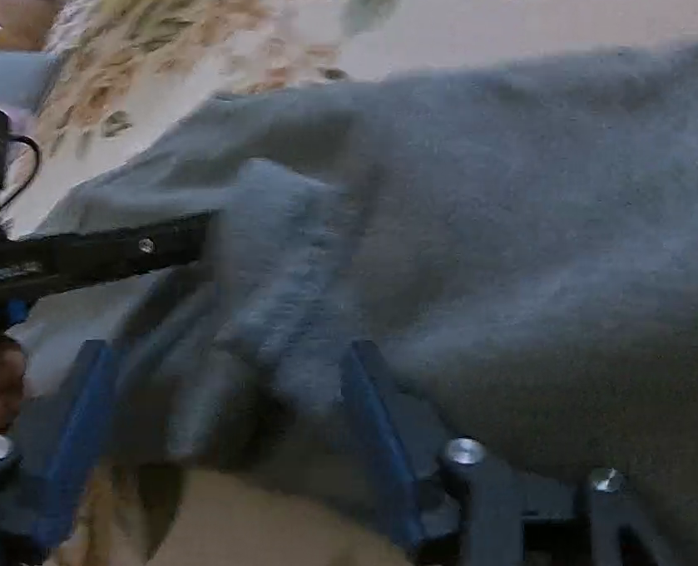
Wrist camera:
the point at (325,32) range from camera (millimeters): 300
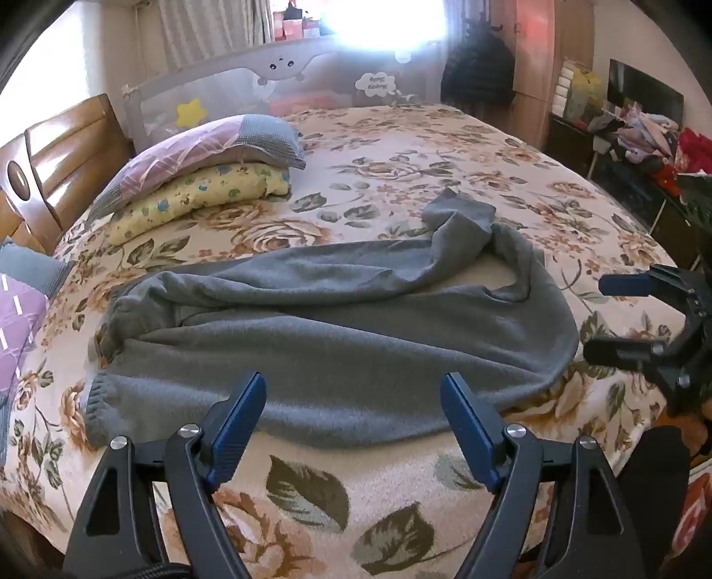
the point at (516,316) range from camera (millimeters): 294
